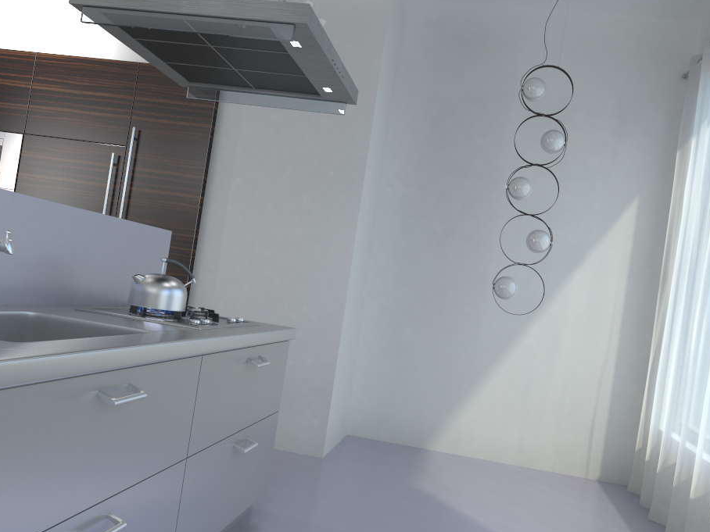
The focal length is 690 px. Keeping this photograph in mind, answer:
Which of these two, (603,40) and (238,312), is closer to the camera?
(238,312)

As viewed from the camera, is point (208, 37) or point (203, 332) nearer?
point (203, 332)

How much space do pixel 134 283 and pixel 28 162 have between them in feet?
9.44

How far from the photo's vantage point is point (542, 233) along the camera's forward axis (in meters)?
4.57

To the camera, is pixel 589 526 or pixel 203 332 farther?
pixel 589 526

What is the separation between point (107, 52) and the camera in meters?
5.04

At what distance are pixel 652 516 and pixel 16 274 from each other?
12.3ft

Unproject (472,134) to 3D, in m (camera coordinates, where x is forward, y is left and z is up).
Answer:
(5.41, -0.92, 1.02)

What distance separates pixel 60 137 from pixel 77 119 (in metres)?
0.18

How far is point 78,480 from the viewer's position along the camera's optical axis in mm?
1701

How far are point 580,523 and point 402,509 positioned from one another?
108 centimetres

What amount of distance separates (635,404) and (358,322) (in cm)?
214

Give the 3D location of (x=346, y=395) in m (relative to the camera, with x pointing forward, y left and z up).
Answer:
(5.14, 0.07, -0.96)

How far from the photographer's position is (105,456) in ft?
5.96

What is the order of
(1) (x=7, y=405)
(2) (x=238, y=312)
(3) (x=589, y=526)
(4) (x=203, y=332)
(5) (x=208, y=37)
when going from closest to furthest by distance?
(1) (x=7, y=405) → (4) (x=203, y=332) → (5) (x=208, y=37) → (3) (x=589, y=526) → (2) (x=238, y=312)

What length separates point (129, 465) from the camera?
195 centimetres

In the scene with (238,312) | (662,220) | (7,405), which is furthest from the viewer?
(662,220)

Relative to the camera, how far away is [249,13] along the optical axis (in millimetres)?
2464

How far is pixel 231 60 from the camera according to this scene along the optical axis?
3016 mm

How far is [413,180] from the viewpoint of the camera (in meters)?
5.47

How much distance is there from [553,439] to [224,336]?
3478 mm

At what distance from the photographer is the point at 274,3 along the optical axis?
2449mm

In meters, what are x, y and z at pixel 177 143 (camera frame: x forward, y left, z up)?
(4.84, 1.23, 0.85)
